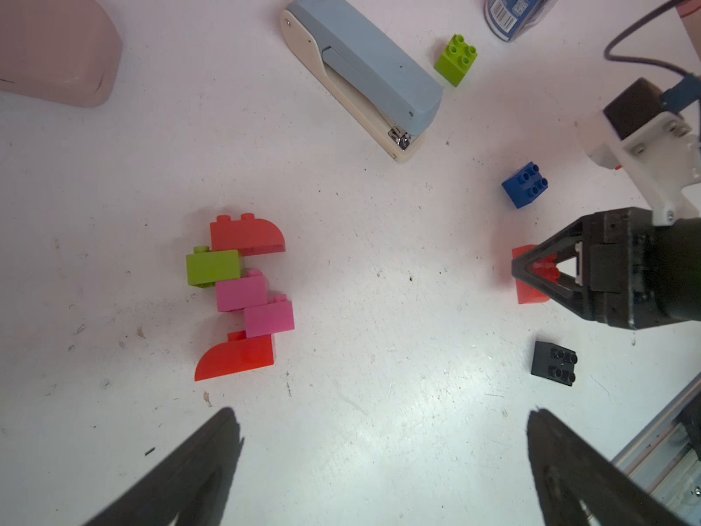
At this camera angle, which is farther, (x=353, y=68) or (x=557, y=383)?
(x=557, y=383)

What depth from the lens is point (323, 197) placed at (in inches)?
10.26

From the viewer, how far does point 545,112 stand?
12.82 inches

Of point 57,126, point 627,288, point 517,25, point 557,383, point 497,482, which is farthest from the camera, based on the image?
point 517,25

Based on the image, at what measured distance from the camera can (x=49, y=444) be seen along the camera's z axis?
20.4cm

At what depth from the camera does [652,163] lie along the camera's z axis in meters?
0.179

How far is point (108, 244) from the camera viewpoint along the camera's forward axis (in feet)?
0.742

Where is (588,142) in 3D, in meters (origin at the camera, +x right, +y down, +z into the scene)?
(0.183, -0.087, 0.208)

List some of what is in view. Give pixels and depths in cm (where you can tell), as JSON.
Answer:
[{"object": "white bracket", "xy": [648, 154], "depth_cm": 17.9}, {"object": "dark cable", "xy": [606, 49]}, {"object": "blue plug", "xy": [685, 88]}]

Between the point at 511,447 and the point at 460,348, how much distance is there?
0.097 metres

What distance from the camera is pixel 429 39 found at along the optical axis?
0.308 m

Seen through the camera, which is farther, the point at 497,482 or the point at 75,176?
the point at 497,482

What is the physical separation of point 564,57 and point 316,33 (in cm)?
32.6

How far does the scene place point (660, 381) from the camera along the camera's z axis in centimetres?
30.5

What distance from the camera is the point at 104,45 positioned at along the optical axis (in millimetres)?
223

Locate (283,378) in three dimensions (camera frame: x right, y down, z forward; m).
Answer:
(-0.051, 0.083, 0.235)

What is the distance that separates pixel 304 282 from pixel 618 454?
14.19 inches

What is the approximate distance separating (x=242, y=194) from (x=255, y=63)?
0.374 feet
